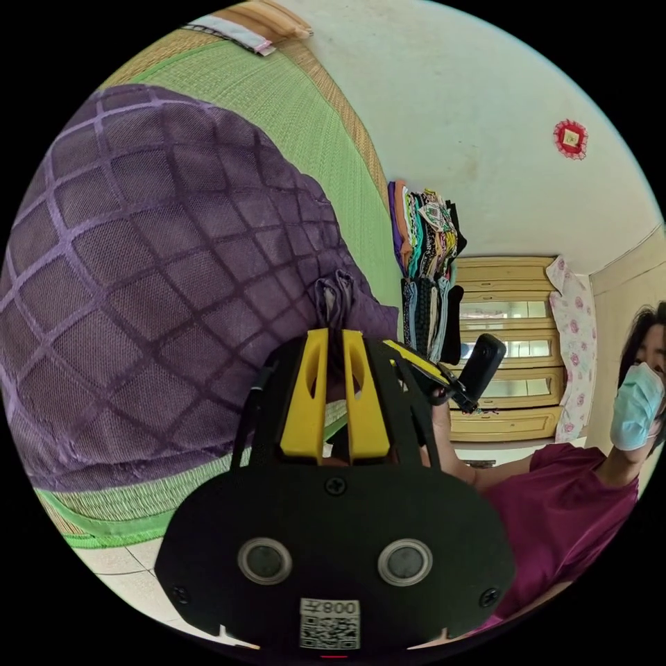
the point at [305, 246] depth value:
24 centimeters
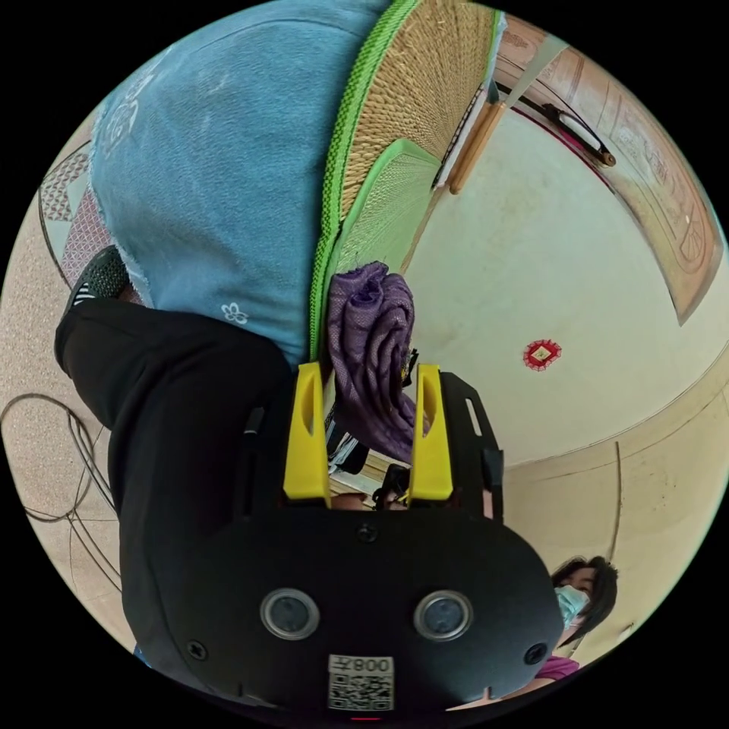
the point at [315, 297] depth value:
24 centimeters
